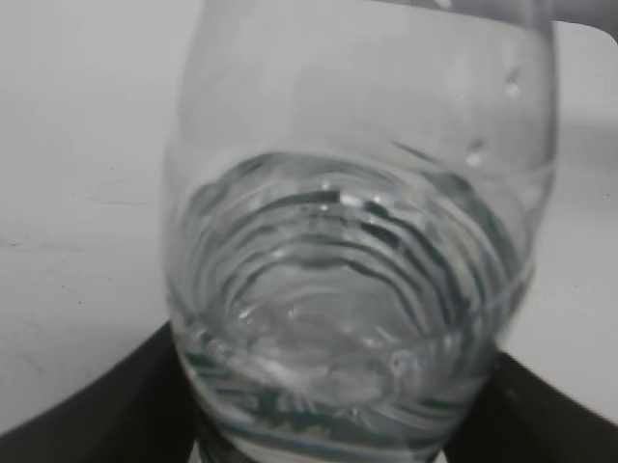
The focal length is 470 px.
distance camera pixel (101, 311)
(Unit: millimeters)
Approx. 195mm.
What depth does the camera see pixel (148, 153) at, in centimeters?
Approx. 28.1cm.
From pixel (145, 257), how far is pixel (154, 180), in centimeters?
Approx. 5.8cm.
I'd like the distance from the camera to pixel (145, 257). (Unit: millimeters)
Approx. 219mm.
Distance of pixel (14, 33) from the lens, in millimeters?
Approx. 404mm.
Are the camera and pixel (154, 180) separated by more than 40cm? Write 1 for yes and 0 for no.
0
